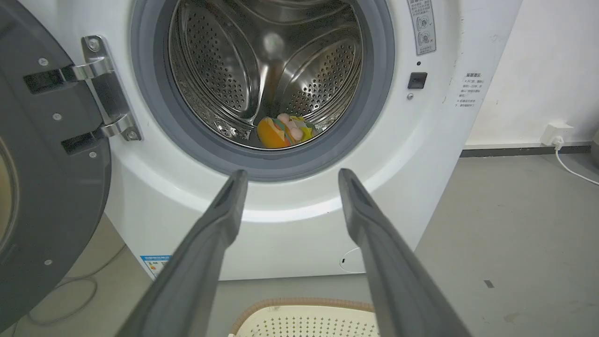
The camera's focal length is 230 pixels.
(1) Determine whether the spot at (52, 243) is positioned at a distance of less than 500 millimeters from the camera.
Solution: Yep.
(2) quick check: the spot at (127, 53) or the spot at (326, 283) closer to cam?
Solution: The spot at (127, 53).
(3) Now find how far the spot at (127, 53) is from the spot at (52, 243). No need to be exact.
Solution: Roughly 261 millimeters.
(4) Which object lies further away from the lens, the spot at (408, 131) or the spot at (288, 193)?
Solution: The spot at (288, 193).
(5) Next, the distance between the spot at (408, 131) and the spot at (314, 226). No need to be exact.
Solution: Roughly 238 millimeters.
